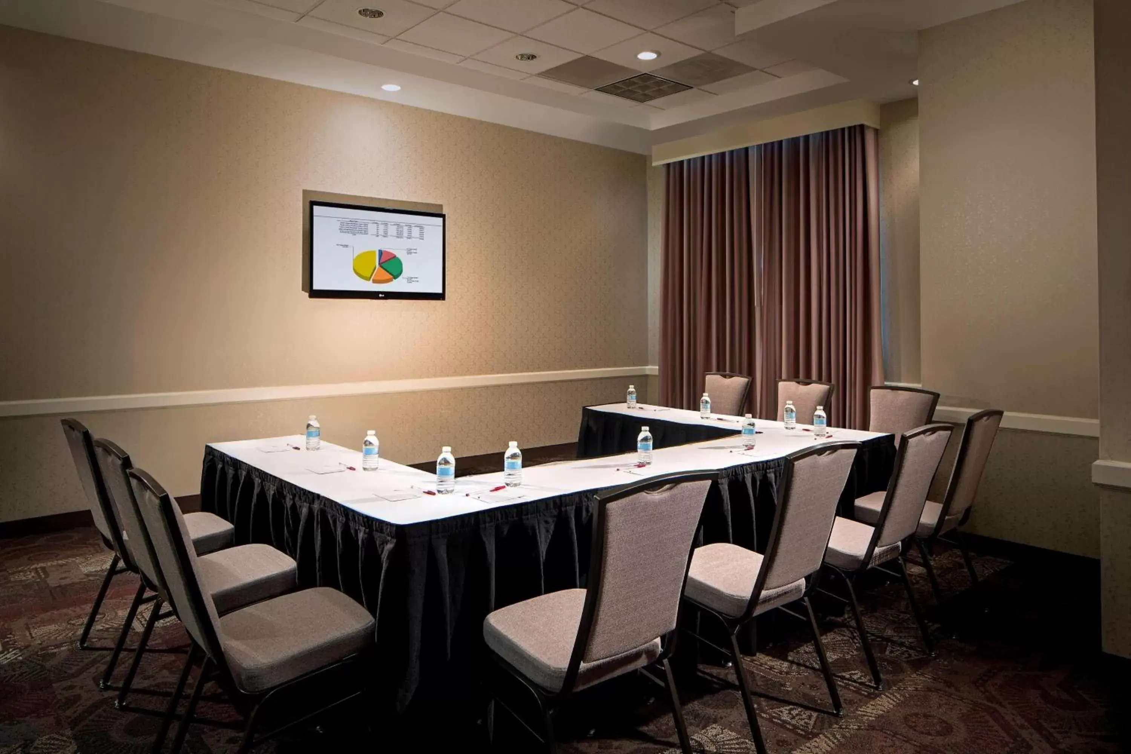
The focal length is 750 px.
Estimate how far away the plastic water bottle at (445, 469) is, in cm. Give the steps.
Edges: (446, 446), (444, 493)
True span ≈ 17.2 cm
Span in pixels = √((446 - 444)² + (493 - 446)²) = 47 px
Distance = focal length × true span / span in pixels = 750 × 17.2 / 47 = 274.5 cm
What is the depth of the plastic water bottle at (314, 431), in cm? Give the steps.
Edges: (312, 415), (312, 450)
True span ≈ 17.0 cm
Span in pixels = 450 - 415 = 35 px
Distance = focal length × true span / span in pixels = 750 × 17.0 / 35 = 364.3 cm
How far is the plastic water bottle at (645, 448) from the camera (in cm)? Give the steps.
Edges: (645, 426), (644, 465)
True span ≈ 17.4 cm
Span in pixels = √((645 - 644)² + (465 - 426)²) = 39 px
Distance = focal length × true span / span in pixels = 750 × 17.4 / 39 = 334.6 cm
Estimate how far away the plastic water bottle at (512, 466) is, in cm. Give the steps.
Edges: (512, 441), (512, 487)
True span ≈ 17.2 cm
Span in pixels = 487 - 441 = 46 px
Distance = focal length × true span / span in pixels = 750 × 17.2 / 46 = 280.4 cm
